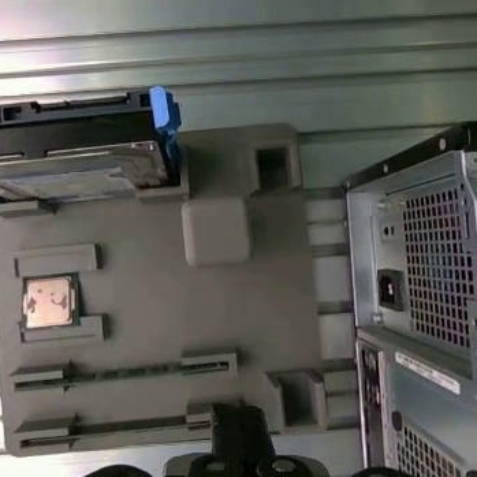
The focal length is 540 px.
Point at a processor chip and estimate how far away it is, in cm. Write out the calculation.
Location: (48, 297)
Edges: (23, 304), (75, 300)
Apparent size = √((75 - 23)² + (304 - 300)²) = 52 px
Actual size ≈ 3.4 cm
Distance from the camera = focal length · actual size / apparent size = 540 · 3.4 / 52 = 35.3 cm
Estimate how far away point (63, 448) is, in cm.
33.7
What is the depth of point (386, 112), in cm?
38.1
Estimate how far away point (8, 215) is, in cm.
34.6
